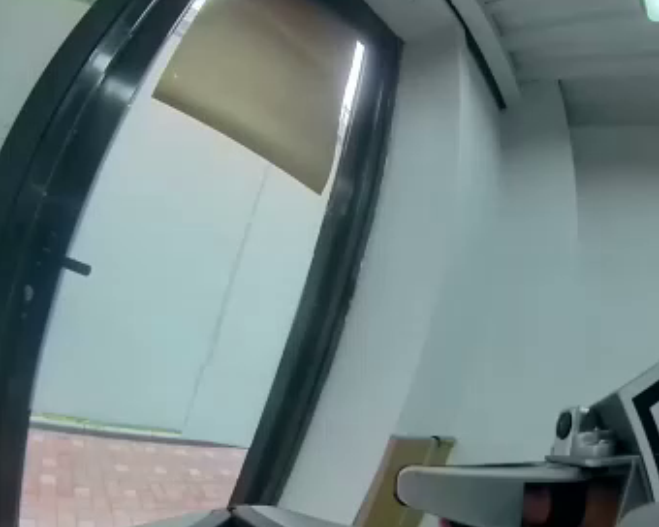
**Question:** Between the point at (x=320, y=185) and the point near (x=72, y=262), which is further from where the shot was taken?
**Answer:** the point at (x=320, y=185)

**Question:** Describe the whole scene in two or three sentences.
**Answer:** The view is tilted and shows a dark-framed glass door or window set in a pale wall, with a brownish sheet covering its upper part. Through the glass there is reddish brick paving and a plain light wall. Some grey equipment and a tan, cardboard-like object are at the lower right.

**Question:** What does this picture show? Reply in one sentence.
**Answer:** It shows a tilted view of a room corner with a dark-framed glass door or window looking out on paving, and some grey equipment at the lower right.

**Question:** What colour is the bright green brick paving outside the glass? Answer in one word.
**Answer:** Reddish

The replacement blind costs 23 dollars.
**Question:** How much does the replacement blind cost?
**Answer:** 23 dollars

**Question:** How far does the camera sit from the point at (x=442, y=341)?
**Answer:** 0.925 meters

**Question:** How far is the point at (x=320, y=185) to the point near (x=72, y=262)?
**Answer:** 0.761 meters

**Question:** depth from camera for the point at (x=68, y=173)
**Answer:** 0.448 meters

